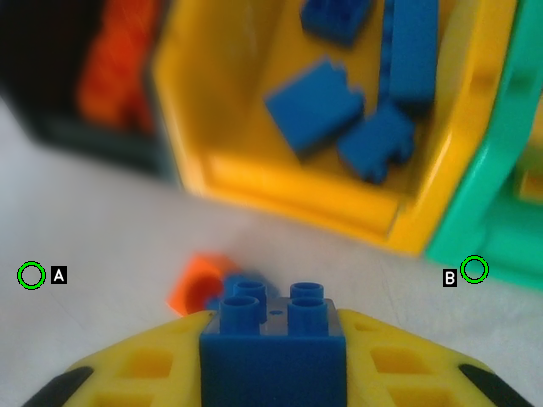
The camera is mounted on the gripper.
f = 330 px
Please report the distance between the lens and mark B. 13.4 cm
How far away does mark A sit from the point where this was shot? 24.2 cm
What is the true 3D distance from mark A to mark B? 28.0 cm
